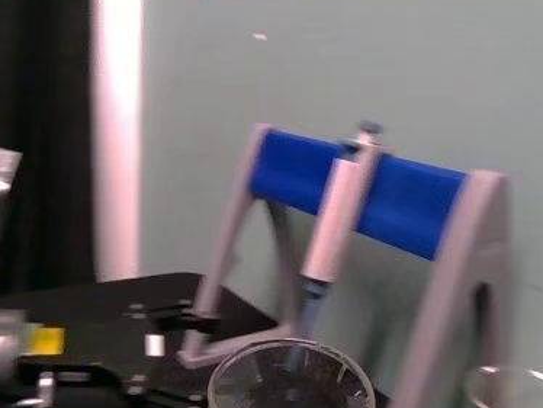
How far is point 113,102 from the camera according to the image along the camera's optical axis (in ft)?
3.58

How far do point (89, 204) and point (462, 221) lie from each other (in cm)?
85.8

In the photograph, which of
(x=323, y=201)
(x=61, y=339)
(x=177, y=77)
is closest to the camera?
(x=61, y=339)

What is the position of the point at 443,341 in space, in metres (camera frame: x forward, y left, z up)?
(0.408, -0.124, -0.100)

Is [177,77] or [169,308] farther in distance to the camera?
[177,77]

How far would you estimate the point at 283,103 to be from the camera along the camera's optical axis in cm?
74.3

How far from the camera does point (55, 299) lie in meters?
0.77

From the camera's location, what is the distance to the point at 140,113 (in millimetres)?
1133

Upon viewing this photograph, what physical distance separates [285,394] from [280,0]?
64.6 centimetres

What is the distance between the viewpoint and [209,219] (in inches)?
36.39

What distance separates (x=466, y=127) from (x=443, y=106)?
33 millimetres

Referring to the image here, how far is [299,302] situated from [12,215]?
1.951 feet

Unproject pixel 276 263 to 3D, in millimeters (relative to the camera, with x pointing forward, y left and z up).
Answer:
(787, -7, -83)

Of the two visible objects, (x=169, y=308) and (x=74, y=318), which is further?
(x=74, y=318)

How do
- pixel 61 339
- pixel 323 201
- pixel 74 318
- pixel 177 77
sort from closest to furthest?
pixel 61 339
pixel 323 201
pixel 74 318
pixel 177 77

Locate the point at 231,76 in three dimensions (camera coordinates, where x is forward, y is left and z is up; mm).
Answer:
(844, 58, 185)

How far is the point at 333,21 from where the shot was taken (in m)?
0.66

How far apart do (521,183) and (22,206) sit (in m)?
0.86

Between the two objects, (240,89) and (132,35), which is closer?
(240,89)

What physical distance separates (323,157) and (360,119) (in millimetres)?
117

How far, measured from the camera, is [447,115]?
0.54m

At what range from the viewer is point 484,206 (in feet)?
1.30

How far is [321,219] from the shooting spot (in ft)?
1.58
